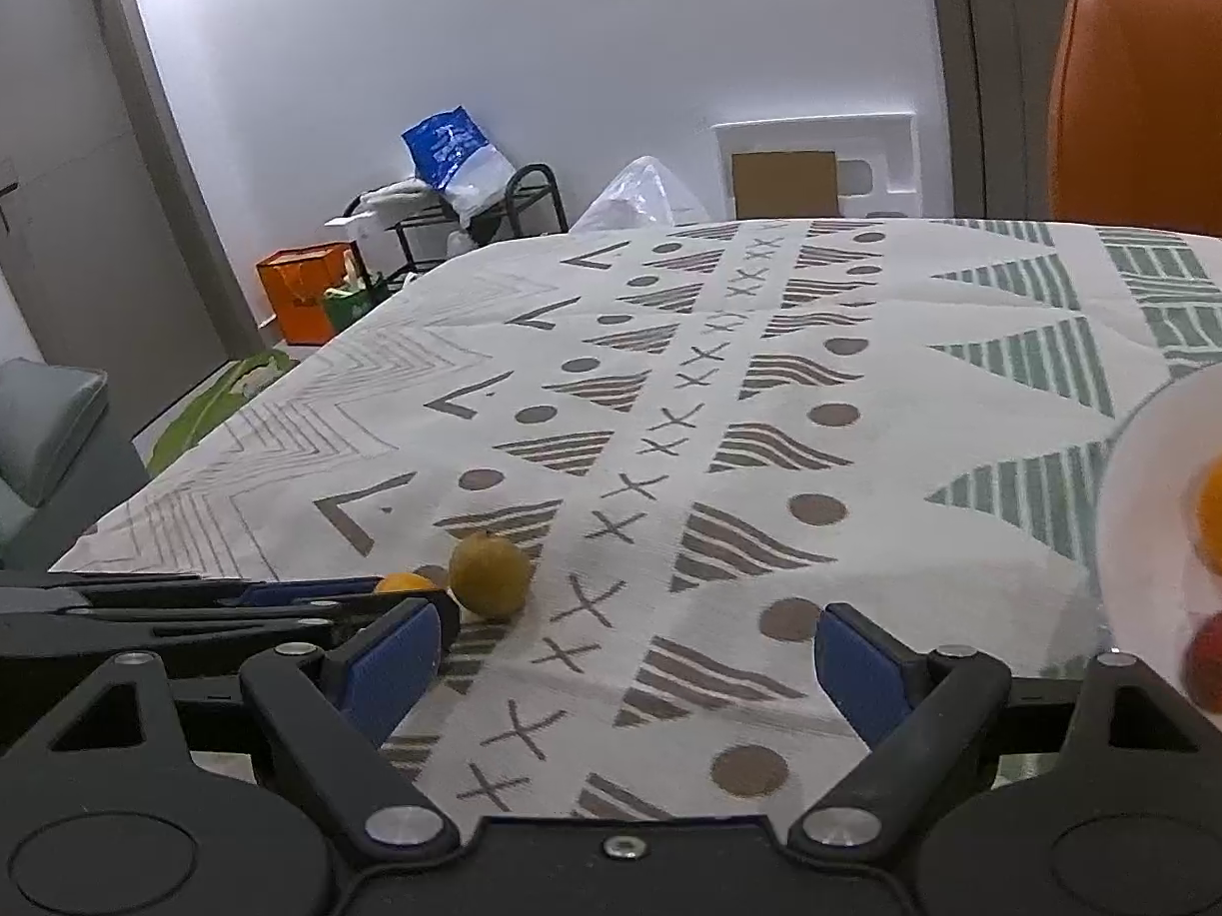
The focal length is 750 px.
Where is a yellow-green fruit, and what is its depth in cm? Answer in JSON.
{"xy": [490, 573], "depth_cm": 22.4}
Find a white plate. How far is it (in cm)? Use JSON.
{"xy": [1155, 456], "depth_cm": 17.3}
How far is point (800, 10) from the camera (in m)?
1.400
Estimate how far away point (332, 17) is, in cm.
186.6
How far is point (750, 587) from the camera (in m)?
0.216
